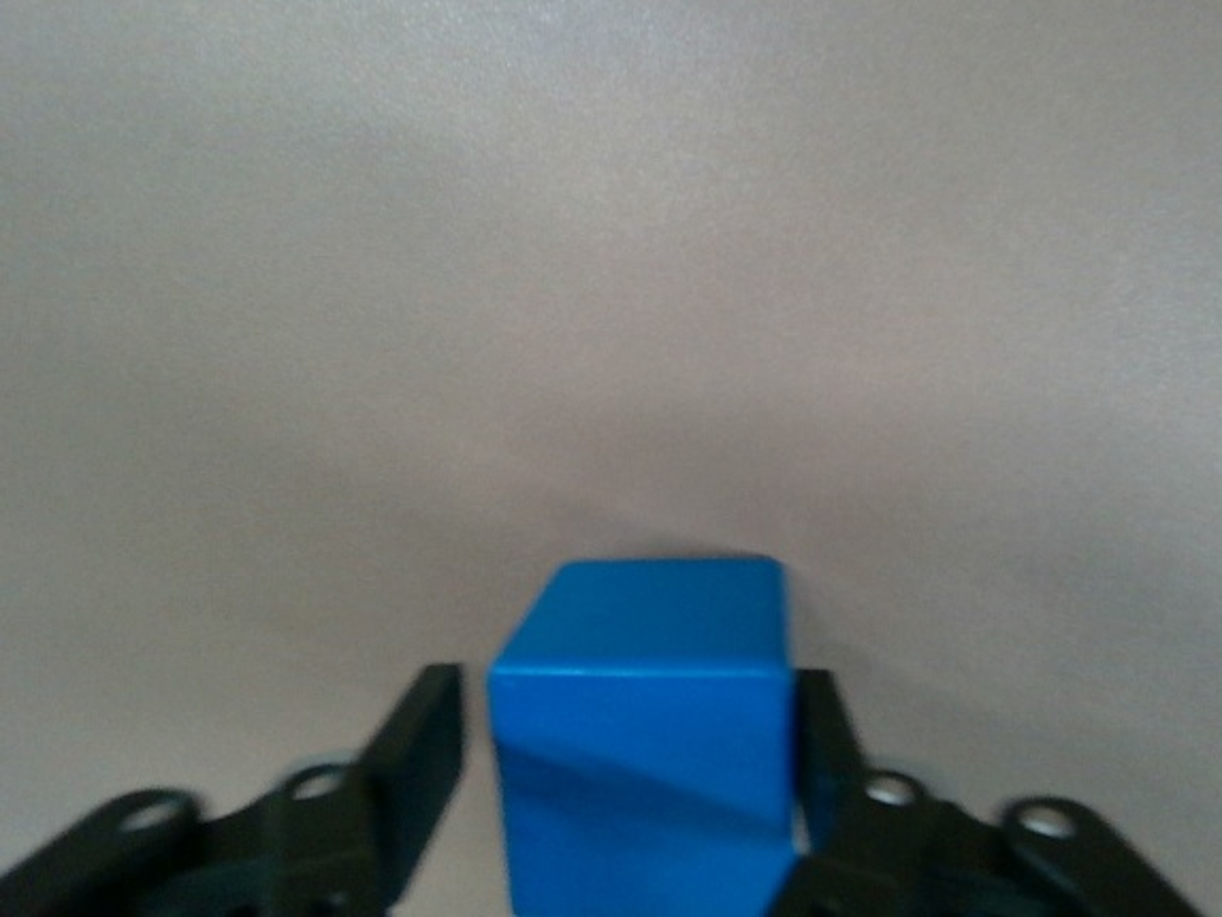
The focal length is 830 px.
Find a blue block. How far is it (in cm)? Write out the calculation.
Pixel: (642, 683)
Endpoints: (495, 737), (790, 737)
Apparent size = 790 - 495 = 295 px
Actual size ~ 4.7 cm
Distance from the camera = focal length * actual size / apparent size = 830 * 4.7 / 295 = 13.2 cm
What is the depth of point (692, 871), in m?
0.135
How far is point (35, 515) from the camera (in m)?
0.188
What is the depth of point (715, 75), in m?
0.159
